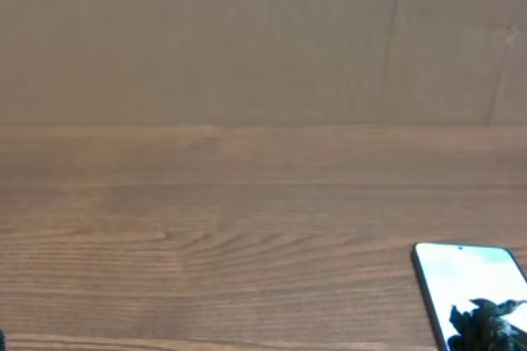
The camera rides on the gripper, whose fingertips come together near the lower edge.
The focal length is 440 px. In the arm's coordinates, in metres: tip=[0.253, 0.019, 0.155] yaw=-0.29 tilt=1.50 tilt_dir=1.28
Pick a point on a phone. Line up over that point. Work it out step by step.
Phone: at (465, 271)
Going straight down, the gripper lands: below the picture
Offset right in the picture ≈ 0.187 m
Offset up in the picture ≈ 0.194 m
Picture right, in the arm's axes = (cos(yaw), sin(yaw)) = (cos(-0.29), sin(-0.29)) = (0.958, -0.286)
Picture up, in the arm's axes = (-sin(yaw), cos(yaw)) = (0.286, 0.958)
Move = offset right × picture right + offset up × picture up = 0.187 × (0.958, -0.286) + 0.194 × (0.286, 0.958) = (0.235, 0.132) m
Goal = tip + move = (0.253, 0.019) + (0.235, 0.132) = (0.488, 0.151) m
Length of the move = √(0.235² + 0.132²) = 0.270 m
Already lined up (within 0.02 m)? 0.270 ≥ 0.02, so no
